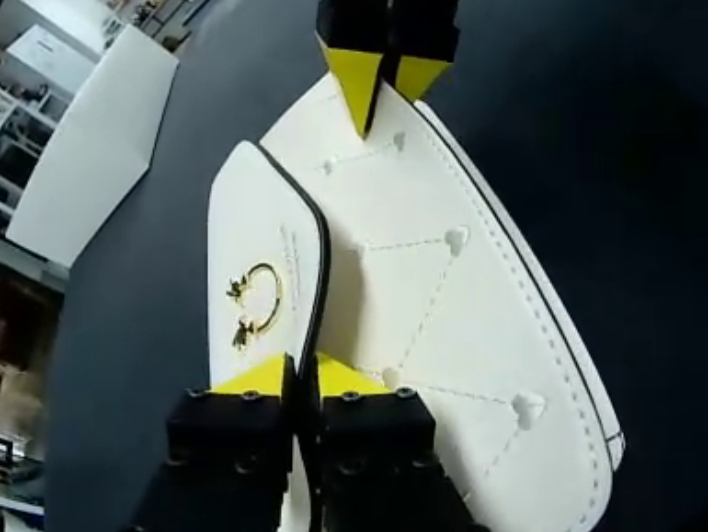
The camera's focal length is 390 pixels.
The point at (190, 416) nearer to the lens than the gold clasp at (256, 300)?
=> Yep.
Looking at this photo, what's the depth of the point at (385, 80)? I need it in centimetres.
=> 14.0 centimetres or so.
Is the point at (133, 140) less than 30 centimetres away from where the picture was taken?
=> Nope.
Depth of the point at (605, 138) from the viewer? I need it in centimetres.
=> Maybe 14.1 centimetres.
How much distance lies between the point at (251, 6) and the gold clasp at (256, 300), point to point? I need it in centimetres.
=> Just about 60.7 centimetres.
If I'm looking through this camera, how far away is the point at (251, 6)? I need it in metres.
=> 0.536 metres, roughly.
